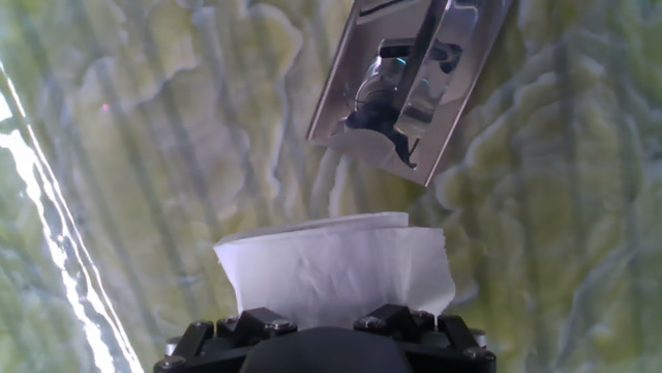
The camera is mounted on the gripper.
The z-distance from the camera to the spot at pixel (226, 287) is 15 inches.
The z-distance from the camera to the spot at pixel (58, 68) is 13 inches.
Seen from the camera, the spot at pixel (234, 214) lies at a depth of 15 inches.
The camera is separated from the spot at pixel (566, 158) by 14 inches.
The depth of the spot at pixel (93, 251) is 15 inches.
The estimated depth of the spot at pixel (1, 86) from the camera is 14 inches.
